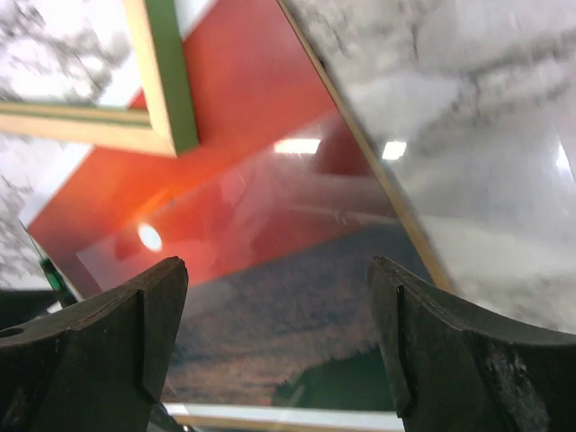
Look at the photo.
estimated depth of the point at 200,134 ... 20.9 centimetres
depth reading for the point at 66,22 ... 22.7 centimetres
depth at the point at 146,226 ... 28.2 centimetres
the point at 78,334 depth from viewpoint ... 7.2 centimetres
estimated depth of the point at 404,380 ... 10.3 centimetres
depth reading for the point at 216,108 ... 19.4 centimetres
the point at 111,43 z-depth ... 21.7 centimetres
